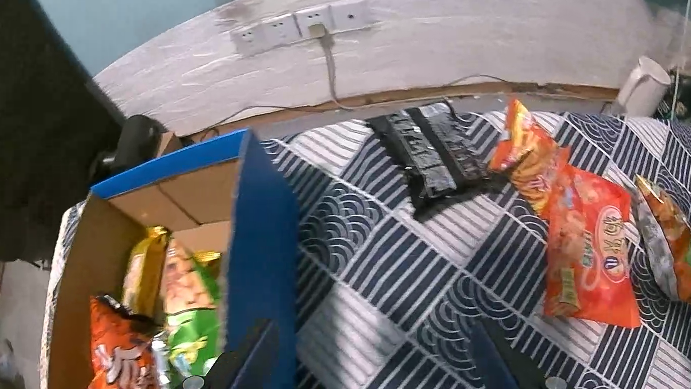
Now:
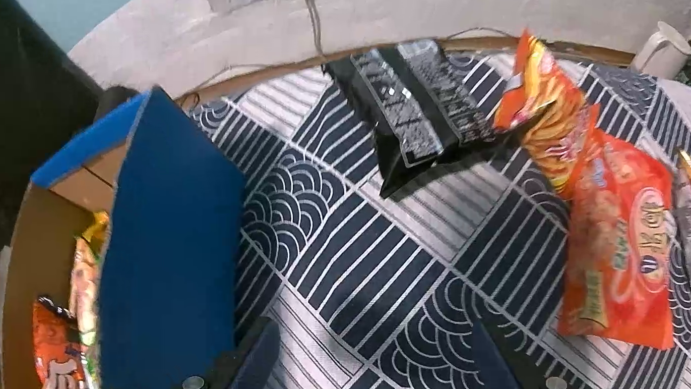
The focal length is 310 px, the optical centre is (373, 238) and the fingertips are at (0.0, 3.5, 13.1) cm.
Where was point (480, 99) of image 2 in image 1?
[479, 147]
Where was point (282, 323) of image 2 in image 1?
[336, 312]
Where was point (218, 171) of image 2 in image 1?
[284, 198]
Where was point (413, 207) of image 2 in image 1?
[434, 227]
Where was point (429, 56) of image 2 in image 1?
[443, 116]
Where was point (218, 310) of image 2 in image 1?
[284, 304]
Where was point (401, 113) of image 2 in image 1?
[425, 160]
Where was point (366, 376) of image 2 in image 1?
[405, 346]
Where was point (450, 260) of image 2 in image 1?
[461, 264]
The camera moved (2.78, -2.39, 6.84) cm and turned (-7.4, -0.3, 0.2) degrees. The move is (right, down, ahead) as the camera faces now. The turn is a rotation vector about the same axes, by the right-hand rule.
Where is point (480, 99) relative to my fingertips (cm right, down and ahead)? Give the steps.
Same point in image 1: (479, 147)
Lens distortion: too large to triangulate
Depth by eye ≈ 19.6 cm
Right of the camera ≈ 7.7 cm
Down from the camera ≈ -10.0 cm
Offset = (right, down, depth) − fingertips = (7.7, -10.0, 19.6) − (0.0, 3.5, 13.1) = (7.7, -13.5, 6.5) cm
Is that point where the fingertips would close? no
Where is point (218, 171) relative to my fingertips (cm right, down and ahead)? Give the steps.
Same point in image 1: (284, 198)
Lens distortion: too large to triangulate
Depth by eye ≈ 18.3 cm
Right of the camera ≈ -10.2 cm
Down from the camera ≈ -4.5 cm
Offset = (right, down, depth) − fingertips = (-10.2, -4.5, 18.3) − (0.0, 3.5, 13.1) = (-10.2, -8.0, 5.2) cm
Is that point where the fingertips would close? no
